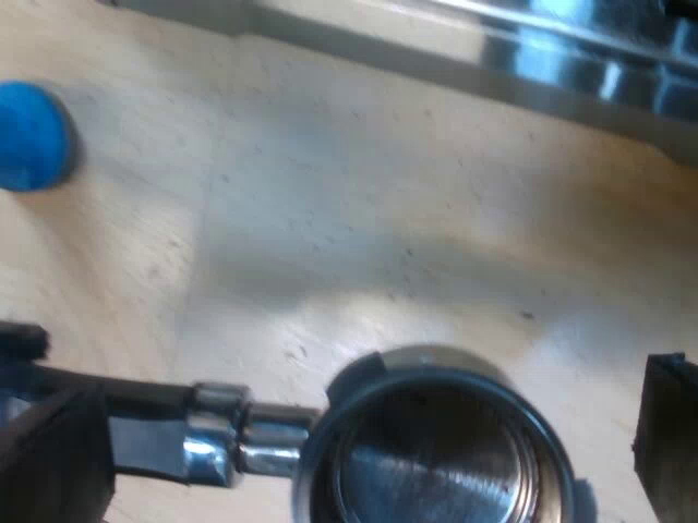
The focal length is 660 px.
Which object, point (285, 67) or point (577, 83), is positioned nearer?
point (577, 83)

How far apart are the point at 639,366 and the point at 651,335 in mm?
13

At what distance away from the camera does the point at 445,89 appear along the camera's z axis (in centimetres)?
26.0

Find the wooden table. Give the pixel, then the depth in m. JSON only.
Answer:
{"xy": [349, 217], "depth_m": 0.278}

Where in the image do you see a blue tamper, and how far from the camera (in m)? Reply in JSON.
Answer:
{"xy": [28, 136], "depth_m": 0.291}

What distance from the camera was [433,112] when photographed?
0.263 m

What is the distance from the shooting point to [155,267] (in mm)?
307

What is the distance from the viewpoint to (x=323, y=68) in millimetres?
273

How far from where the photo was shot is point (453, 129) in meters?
0.262

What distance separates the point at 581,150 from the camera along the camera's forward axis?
0.250 metres

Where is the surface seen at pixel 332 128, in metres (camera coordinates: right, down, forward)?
(-0.011, -0.060, 0.275)

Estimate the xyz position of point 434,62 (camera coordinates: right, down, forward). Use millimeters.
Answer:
(25, -71, 224)

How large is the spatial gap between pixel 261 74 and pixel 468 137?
9.2 cm

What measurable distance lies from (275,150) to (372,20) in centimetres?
8.5

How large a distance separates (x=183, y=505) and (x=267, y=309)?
106 millimetres

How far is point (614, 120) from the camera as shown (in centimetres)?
22.3

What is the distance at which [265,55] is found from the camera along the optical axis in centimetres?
28.0

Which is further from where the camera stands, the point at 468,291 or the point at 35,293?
the point at 35,293

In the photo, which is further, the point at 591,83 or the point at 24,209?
the point at 24,209
